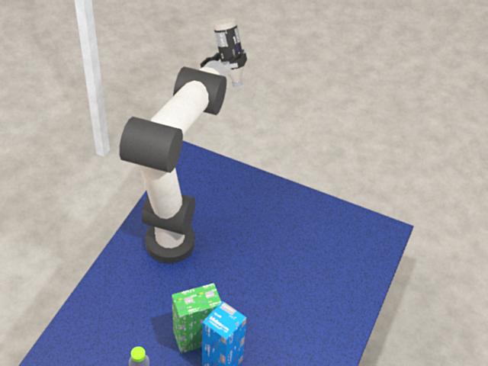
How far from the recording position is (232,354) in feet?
5.847

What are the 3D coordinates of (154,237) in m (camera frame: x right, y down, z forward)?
(-0.236, 0.144, 2.056)

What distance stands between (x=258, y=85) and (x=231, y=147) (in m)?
0.396

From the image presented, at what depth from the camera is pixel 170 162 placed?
166.4 centimetres

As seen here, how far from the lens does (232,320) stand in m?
1.716

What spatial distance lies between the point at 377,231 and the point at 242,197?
38.6 cm

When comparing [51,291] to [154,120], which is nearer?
[154,120]

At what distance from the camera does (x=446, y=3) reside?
3.879m

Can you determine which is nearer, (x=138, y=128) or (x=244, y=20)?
(x=138, y=128)

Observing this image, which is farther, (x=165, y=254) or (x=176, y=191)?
(x=165, y=254)

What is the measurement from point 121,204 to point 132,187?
0.094 meters

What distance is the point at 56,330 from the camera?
1.901 metres

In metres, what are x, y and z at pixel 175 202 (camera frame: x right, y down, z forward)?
(-0.165, 0.047, 1.880)

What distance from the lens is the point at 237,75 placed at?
221.8 centimetres

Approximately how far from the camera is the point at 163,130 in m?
1.646

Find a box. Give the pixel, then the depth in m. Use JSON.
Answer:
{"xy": [192, 315], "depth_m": 1.764}

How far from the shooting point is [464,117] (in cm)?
334.1

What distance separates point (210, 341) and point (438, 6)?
2.655 meters
